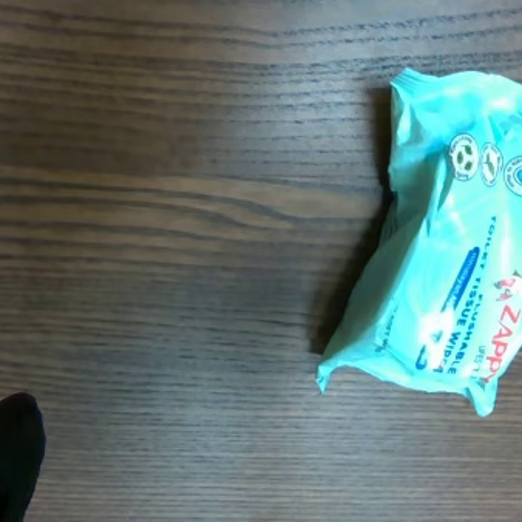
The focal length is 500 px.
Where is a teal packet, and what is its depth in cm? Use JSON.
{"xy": [491, 173], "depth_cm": 15.8}
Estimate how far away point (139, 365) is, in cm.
20.4
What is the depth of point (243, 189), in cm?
18.7
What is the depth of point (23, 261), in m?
0.187
